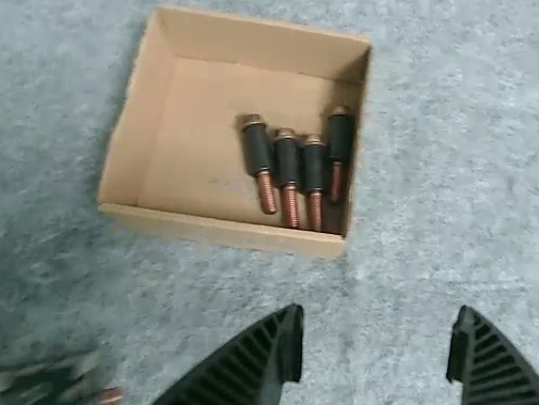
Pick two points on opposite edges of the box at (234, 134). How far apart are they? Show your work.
Actual size ≈ 15.7 cm
Edges: (219, 243), (251, 19)
Size in the image = √((251 − 219)² + (243 − 19)²) = 226 px
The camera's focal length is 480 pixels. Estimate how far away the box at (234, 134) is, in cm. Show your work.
Depth = focal length × actual size ÷ size in the image = 480 × 15.7 ÷ 226 = 33.3 cm
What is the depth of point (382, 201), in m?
0.360
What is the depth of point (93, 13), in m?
0.390
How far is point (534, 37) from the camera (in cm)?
41.2
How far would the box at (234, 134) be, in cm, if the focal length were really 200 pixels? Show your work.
Depth = focal length × actual size ÷ size in the image = 200 × 15.7 ÷ 226 = 13.9 cm
